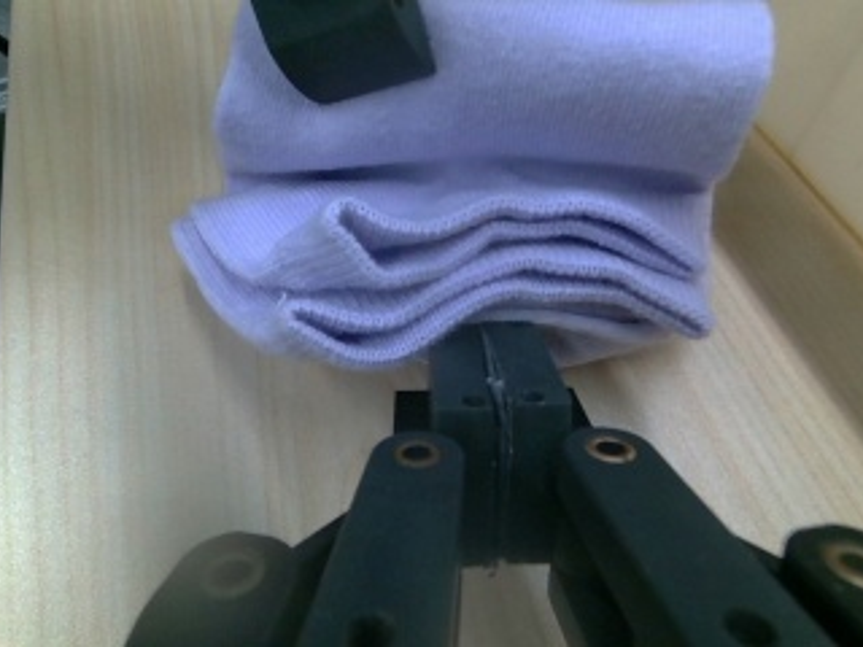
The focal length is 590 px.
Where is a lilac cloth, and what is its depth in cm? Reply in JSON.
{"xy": [484, 195], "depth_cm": 8.4}
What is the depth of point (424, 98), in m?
0.089
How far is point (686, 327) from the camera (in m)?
0.089
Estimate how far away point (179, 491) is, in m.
0.110
